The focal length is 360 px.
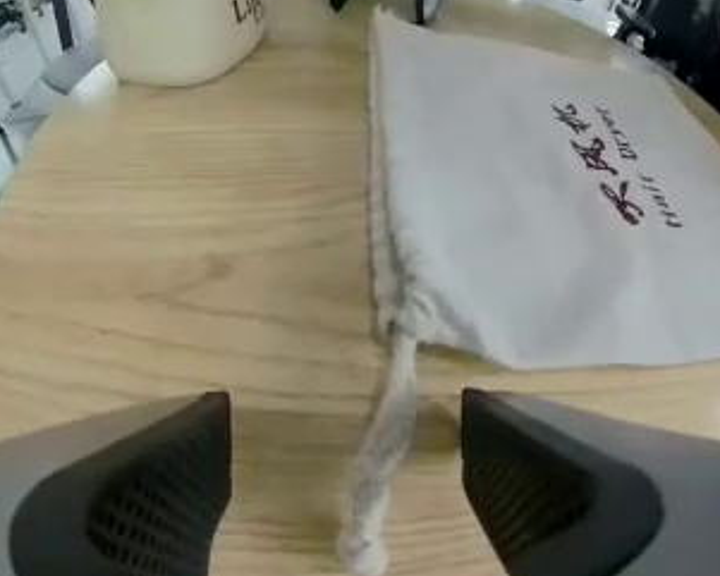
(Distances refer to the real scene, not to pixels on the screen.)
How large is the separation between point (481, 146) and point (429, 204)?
5.9 centimetres

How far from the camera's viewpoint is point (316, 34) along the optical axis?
235 millimetres

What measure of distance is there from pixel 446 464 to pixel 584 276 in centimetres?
9.9

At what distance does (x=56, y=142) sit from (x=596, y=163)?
322 millimetres

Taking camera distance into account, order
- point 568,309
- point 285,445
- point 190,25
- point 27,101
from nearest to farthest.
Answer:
point 285,445 < point 568,309 < point 190,25 < point 27,101

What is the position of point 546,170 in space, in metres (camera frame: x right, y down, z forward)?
(0.102, -0.060, 0.177)

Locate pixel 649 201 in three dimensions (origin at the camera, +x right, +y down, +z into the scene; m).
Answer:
(0.171, -0.043, 0.177)

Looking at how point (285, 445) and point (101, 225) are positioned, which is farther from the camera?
point (101, 225)

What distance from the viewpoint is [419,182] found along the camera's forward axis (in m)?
0.16

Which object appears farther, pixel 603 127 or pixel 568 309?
pixel 603 127

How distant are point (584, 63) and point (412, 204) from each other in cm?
26.3

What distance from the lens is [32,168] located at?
5.89 inches

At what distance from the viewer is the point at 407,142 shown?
16.8cm

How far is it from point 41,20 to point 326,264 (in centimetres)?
322.2

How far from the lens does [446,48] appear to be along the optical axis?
0.23m

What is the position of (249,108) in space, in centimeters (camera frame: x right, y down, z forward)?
(-6.4, -10.2, 18.5)

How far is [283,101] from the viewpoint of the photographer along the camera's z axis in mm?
191

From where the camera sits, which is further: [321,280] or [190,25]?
[190,25]

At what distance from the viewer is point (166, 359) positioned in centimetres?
11.9

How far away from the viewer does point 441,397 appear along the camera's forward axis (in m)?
0.12

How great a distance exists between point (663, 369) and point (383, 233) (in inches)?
5.32

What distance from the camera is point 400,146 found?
16.6 cm

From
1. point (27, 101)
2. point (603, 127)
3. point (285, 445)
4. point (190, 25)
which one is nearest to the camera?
point (285, 445)
